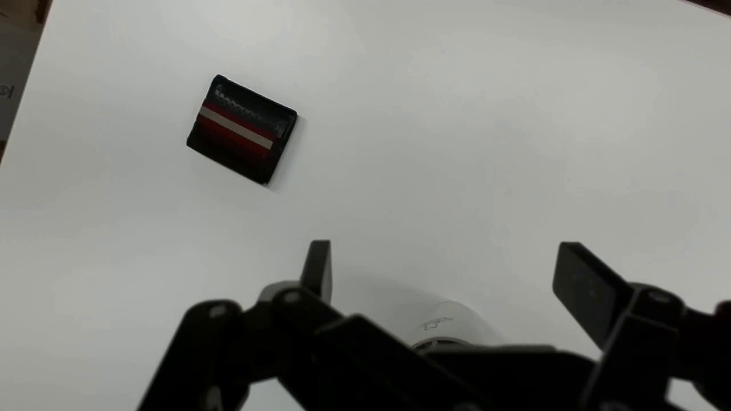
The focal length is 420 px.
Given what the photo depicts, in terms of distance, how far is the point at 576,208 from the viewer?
411 mm

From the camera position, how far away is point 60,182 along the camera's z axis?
1.779 feet

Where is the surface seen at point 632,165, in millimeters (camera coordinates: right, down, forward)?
(251, -40, 398)

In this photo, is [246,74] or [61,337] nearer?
[246,74]

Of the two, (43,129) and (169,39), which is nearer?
(169,39)

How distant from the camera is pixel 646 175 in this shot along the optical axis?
15.59 inches

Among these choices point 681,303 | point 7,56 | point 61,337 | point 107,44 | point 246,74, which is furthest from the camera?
point 7,56

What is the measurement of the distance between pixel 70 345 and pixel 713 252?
2.450 feet

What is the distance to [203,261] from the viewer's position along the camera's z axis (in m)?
0.505

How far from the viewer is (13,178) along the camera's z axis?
0.558 m

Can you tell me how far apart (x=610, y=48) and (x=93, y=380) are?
71.7 cm

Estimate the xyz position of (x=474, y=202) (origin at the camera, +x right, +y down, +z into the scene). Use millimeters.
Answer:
(110, -5, 432)

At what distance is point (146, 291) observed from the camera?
1.722ft

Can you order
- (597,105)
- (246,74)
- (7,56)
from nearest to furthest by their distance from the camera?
1. (597,105)
2. (246,74)
3. (7,56)

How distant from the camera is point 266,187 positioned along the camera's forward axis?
0.481m

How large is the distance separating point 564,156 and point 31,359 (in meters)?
0.720

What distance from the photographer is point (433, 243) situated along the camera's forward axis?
17.50 inches

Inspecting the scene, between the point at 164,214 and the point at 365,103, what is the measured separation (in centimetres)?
28.2

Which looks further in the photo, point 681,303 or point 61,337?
point 61,337

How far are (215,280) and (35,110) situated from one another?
329 mm

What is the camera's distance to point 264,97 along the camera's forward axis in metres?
0.462

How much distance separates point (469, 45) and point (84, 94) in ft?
1.538

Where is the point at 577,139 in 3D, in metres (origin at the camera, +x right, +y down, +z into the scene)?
(0.203, -0.066, 0.407)
